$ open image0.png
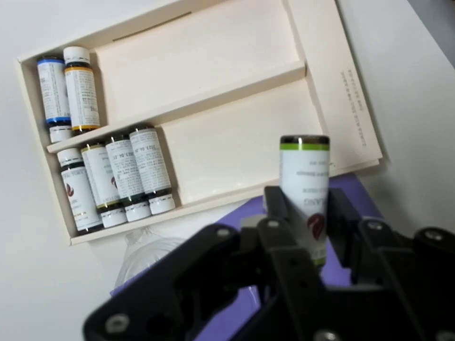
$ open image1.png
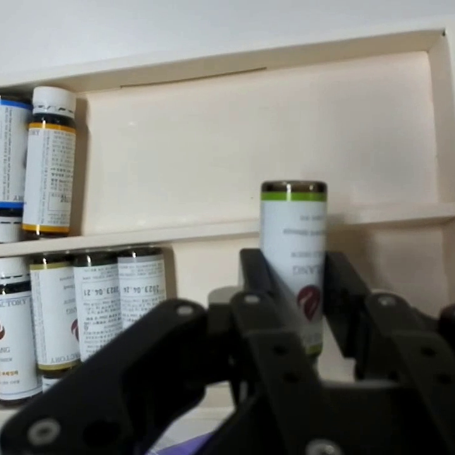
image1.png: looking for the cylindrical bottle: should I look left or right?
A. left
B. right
A
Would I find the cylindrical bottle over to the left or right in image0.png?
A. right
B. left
B
